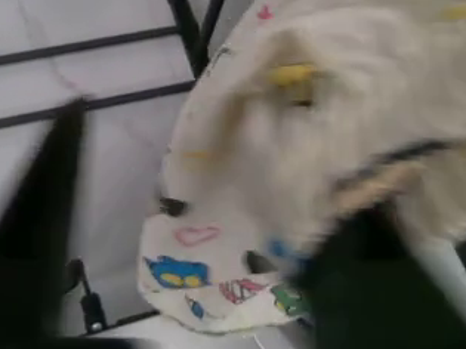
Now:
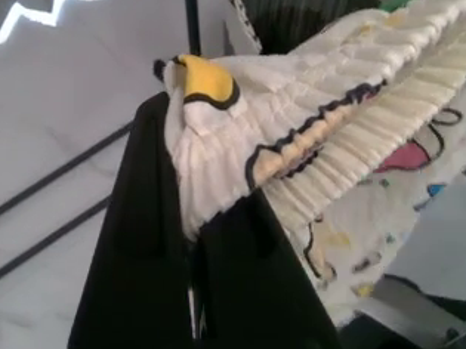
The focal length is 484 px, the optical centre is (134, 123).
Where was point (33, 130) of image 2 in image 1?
[3, 1]
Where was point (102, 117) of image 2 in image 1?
[87, 19]
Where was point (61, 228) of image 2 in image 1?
out of view
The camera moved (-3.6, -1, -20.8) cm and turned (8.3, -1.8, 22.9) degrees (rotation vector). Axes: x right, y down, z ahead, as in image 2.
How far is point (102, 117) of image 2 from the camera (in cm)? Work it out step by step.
In image 1: (87, 19)
Lens distortion: small
With the camera's turn undone = (87, 19) rotated by (-8.3, 1.8, -22.9) degrees = (80, 112)
Parallax in x = 80 − 102 = -22 px
Pixels from centre = 80 − 134 = -54 px
Depth = (focal length × move right − pixels from centre × move ahead) / parallax = (484 × (-3.6) − (-54) × (-20.8)) / (-22) = (-1742.4 − 1123.2) / (-22) = -2865.6 / (-22) = 130.3 cm
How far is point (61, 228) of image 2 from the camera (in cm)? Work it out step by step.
In image 1: out of view, so can't triangulate
Depth ≈ 112.7 cm
